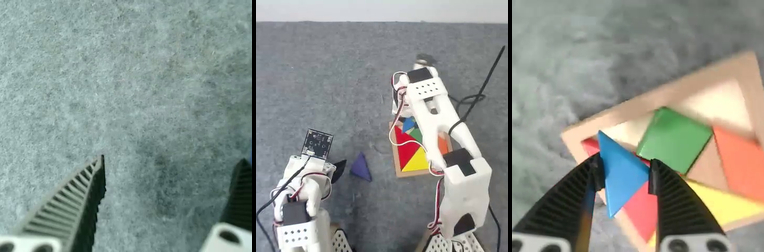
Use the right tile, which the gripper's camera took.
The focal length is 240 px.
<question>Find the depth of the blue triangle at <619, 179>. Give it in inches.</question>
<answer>around 4.8 inches</answer>
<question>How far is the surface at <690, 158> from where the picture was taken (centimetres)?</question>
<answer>around 15.7 centimetres</answer>
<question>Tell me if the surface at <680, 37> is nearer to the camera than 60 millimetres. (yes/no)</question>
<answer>no</answer>
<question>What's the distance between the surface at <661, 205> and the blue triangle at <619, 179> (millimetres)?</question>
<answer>around 33 millimetres</answer>
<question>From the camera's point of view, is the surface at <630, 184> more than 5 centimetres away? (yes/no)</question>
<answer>yes</answer>
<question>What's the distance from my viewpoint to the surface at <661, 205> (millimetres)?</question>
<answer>around 94 millimetres</answer>
